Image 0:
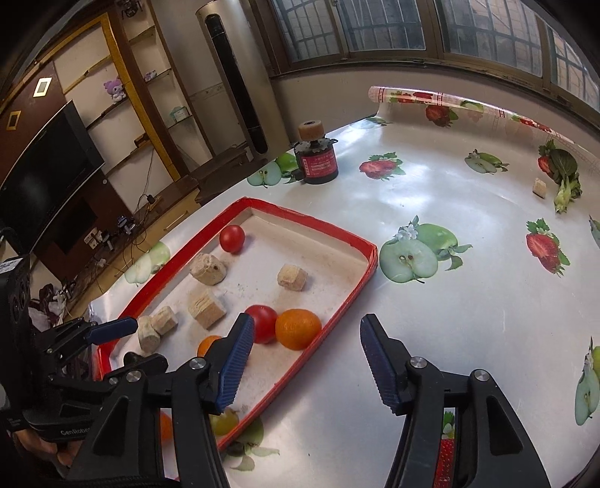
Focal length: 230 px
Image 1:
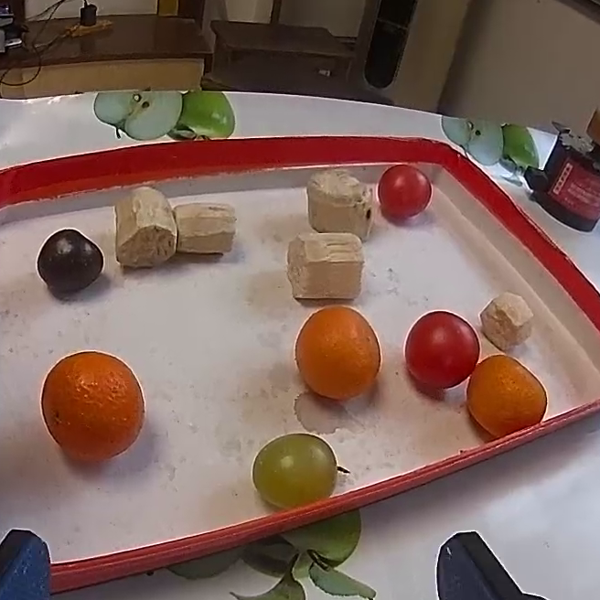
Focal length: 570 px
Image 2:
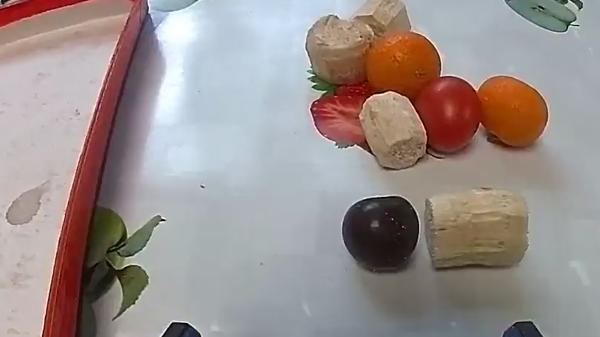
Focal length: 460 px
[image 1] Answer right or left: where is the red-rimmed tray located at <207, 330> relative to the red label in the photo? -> Left
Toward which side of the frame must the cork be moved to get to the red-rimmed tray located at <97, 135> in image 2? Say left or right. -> Left
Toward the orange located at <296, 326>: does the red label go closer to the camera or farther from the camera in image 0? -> Closer
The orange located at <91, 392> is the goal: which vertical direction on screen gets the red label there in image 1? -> Down
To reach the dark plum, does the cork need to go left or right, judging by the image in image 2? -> Left
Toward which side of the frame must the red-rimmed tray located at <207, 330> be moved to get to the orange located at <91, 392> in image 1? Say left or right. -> Left
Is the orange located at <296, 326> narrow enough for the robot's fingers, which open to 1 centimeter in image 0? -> No
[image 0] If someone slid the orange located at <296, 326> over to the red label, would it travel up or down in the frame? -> Up
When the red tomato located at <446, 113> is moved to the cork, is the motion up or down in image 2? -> Down
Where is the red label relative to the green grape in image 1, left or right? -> Right
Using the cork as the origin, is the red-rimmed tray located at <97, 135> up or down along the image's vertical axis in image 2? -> Up
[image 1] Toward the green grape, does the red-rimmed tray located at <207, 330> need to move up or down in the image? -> Down
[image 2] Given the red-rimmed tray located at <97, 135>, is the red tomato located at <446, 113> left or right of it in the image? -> Right
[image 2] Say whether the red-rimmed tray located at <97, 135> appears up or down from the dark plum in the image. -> Up
